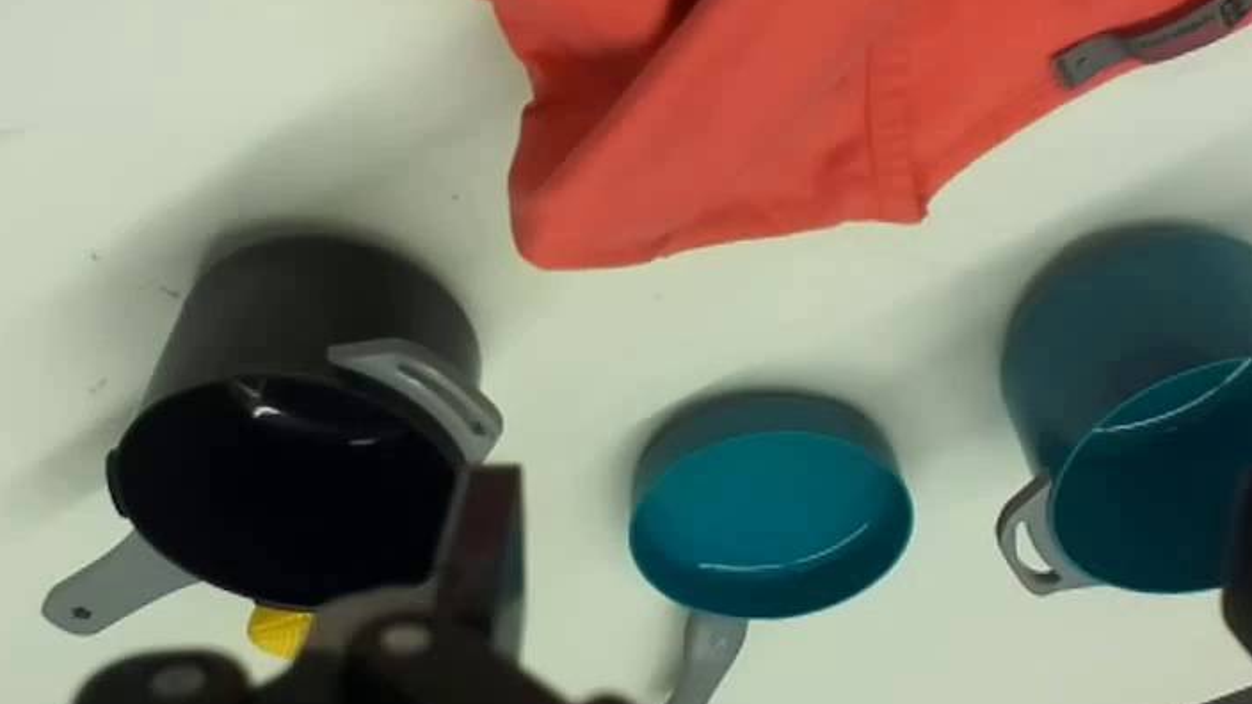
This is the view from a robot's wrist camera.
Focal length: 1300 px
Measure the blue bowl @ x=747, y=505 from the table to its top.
2.2 centimetres
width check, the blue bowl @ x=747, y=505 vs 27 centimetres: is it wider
no
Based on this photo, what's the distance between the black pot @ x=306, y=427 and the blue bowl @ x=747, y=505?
18.8 centimetres
